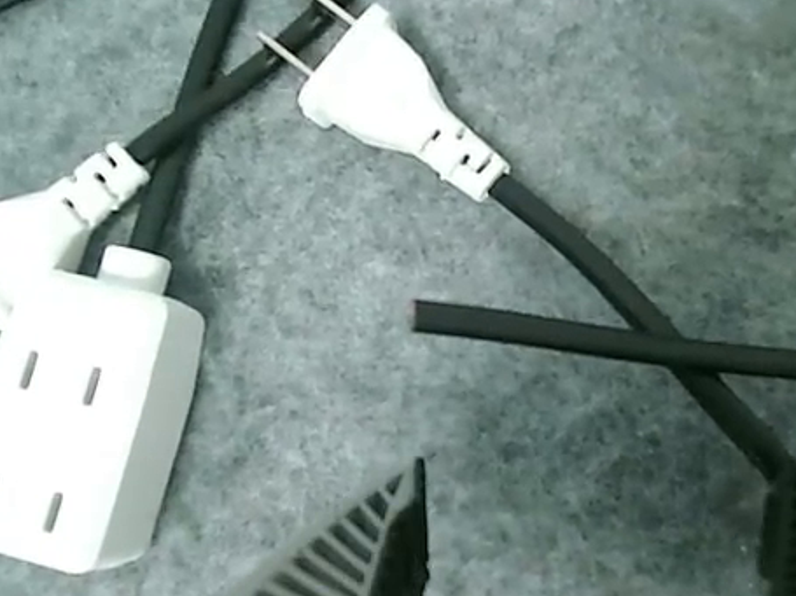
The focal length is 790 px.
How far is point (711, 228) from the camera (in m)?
0.149
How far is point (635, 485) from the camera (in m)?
0.145
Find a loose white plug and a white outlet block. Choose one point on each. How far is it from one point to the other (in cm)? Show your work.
Loose white plug: pixel (391, 91), depth ≈ 14.7 cm
White outlet block: pixel (65, 432), depth ≈ 13.4 cm
Gap across the image ≈ 8.1 cm
Depth gap = 14.7 − 13.4 = 1.3 cm
Distance = √(gap across the image² + depth gap²) = √(8.1² + 1.3²) = 8.2 cm
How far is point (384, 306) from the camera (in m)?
0.152
